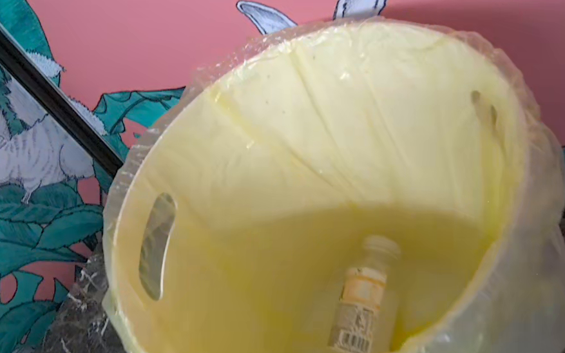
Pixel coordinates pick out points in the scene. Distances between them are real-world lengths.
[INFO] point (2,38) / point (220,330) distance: 0.59 m
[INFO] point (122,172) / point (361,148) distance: 0.20 m
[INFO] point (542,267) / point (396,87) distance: 0.16 m
